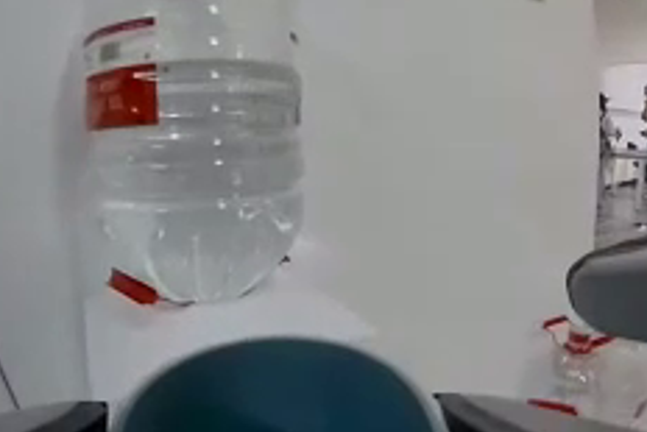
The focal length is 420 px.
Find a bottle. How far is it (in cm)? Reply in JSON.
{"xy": [193, 90], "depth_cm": 38.9}
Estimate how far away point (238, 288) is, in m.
0.477
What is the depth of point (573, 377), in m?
1.000
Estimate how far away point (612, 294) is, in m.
0.109
